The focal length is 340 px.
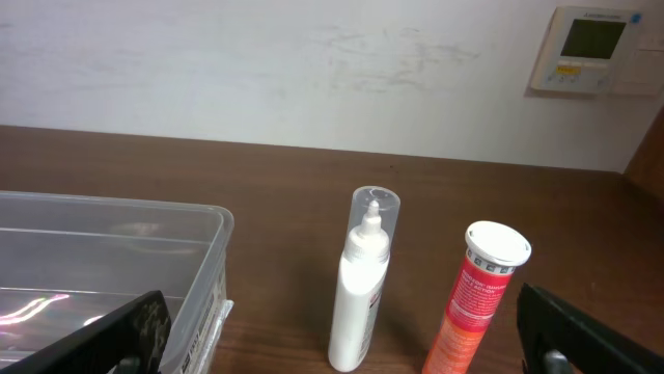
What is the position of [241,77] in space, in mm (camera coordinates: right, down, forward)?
(-149, -183, 569)

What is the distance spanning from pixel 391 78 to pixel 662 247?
43.6cm

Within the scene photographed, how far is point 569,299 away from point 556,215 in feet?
0.595

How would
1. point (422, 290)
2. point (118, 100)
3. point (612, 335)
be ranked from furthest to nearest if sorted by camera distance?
point (118, 100)
point (422, 290)
point (612, 335)

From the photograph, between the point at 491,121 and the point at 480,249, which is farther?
the point at 491,121

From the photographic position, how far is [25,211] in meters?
0.259

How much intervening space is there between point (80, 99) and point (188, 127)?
0.629 ft

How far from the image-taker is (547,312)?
0.076 metres

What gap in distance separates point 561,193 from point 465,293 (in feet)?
1.500

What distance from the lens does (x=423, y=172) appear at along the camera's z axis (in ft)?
1.869

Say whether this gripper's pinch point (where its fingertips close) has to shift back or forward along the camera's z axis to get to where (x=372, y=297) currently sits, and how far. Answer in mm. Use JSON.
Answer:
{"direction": "forward", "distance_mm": 124}

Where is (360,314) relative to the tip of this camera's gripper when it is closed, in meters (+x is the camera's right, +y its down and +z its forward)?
(0.021, 0.049, 0.126)

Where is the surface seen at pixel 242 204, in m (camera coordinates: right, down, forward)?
(-0.115, 0.024, 0.448)

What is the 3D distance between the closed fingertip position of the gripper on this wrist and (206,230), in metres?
0.198

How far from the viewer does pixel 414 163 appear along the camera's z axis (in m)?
0.601

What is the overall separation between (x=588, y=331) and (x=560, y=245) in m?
0.430

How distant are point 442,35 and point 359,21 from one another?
0.434 ft

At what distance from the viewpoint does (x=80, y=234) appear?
0.269 m

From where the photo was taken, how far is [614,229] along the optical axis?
1.509 feet

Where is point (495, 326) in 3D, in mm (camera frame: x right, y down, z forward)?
(151, 127, 303)

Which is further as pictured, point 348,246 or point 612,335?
point 348,246

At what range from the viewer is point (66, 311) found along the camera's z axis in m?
0.284

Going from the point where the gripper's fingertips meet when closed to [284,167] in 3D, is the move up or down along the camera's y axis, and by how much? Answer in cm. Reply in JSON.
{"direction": "up", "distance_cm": 6.4}

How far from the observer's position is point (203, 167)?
1.735ft

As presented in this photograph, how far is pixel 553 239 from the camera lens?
429 millimetres

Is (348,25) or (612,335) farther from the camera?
(348,25)

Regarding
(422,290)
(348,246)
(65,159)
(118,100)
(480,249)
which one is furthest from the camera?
(118,100)
